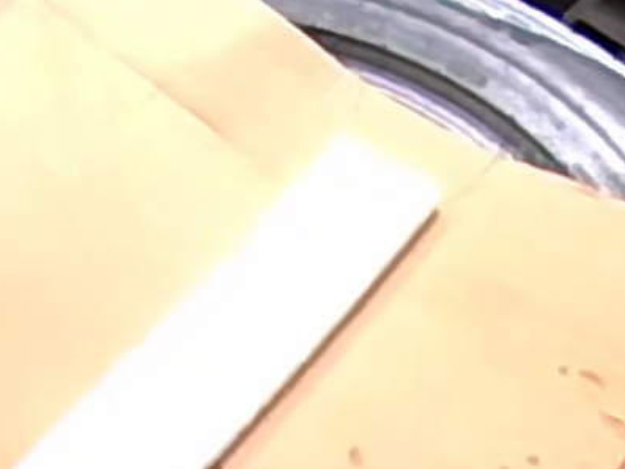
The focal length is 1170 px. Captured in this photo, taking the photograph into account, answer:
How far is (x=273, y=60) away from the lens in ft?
2.428

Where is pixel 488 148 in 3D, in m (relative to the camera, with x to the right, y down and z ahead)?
(0.104, -0.051, 0.738)

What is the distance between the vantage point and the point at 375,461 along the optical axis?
59.9 cm

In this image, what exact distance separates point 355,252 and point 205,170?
0.334 ft

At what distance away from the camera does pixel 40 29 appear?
0.731 metres

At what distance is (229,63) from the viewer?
0.740 metres

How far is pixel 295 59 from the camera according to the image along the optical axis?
0.741 metres

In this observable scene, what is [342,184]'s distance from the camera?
0.695 metres

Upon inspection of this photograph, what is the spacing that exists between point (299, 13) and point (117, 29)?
11.9 cm

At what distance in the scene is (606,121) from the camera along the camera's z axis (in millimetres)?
735

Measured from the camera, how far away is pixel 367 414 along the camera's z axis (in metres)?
0.618

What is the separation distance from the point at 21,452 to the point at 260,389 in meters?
0.131

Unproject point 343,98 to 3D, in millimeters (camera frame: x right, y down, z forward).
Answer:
(17, -82, 730)

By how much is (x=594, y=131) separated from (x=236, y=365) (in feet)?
0.867

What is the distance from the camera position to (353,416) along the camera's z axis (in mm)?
618

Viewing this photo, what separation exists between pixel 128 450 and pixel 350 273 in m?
0.166

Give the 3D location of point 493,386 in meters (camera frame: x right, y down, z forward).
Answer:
(0.092, 0.079, 0.623)

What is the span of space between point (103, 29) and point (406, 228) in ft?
0.762
